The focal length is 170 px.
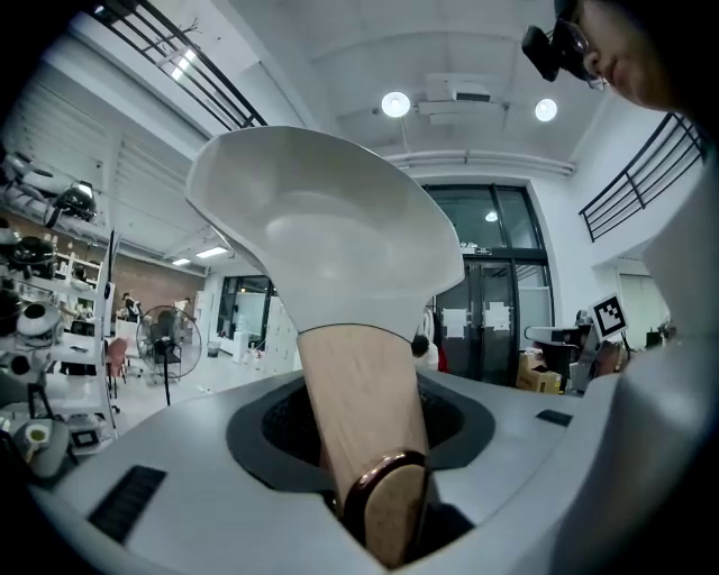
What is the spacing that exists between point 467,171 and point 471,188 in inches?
19.10

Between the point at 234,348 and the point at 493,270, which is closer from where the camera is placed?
the point at 493,270

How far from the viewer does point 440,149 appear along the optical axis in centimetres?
359.2

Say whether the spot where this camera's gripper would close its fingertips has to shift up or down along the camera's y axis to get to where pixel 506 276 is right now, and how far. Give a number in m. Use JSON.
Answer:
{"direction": "up", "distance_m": 0.275}

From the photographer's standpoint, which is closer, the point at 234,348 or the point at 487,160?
the point at 487,160

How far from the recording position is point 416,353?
179.6 cm

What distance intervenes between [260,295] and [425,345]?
4969 mm

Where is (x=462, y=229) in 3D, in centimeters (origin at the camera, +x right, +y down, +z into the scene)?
(241.5, -136.1, 356.2)

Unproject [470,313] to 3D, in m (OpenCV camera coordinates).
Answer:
(2.242, 0.548, 3.098)

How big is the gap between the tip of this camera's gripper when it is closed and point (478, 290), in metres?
3.902

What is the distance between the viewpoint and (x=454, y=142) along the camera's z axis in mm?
3406

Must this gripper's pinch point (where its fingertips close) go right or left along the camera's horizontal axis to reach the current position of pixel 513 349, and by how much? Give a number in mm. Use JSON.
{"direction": "right", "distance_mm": 3093}

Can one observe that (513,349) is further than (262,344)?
No

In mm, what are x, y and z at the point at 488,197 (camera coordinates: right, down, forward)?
(3342, -2357, 3521)

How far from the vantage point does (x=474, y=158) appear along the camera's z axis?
3.099 metres

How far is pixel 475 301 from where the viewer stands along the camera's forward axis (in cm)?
311.4

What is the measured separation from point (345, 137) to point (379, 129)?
3.123ft

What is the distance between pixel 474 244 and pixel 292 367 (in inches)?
187.78

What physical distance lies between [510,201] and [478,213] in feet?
3.775

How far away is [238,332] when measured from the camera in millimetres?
4174

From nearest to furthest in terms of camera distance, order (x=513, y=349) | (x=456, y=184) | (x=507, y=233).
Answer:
(x=513, y=349) → (x=507, y=233) → (x=456, y=184)

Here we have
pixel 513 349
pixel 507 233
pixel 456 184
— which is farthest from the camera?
pixel 456 184

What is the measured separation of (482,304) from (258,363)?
5090 millimetres

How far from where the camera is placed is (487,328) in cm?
293.1

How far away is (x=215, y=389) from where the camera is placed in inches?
89.42

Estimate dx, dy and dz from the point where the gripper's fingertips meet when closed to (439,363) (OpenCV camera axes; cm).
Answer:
(133.9, 123.8, 247.3)

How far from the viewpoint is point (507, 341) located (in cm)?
273.7
